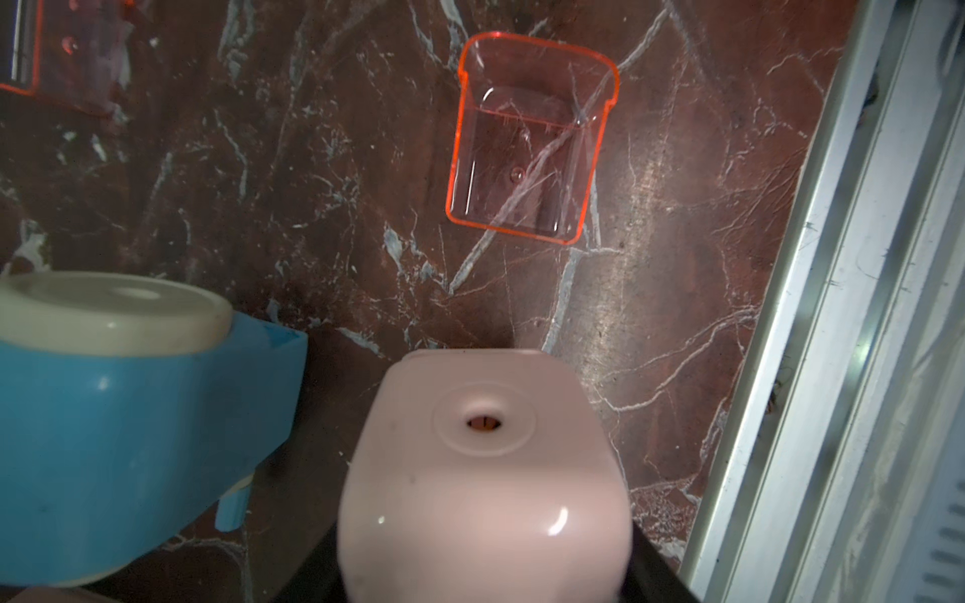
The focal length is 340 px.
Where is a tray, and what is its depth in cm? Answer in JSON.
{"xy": [527, 141], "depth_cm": 15.0}
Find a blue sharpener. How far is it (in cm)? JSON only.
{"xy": [130, 418], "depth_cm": 8.5}
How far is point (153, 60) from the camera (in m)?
0.149
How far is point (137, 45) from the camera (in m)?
0.149
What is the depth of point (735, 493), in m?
0.162
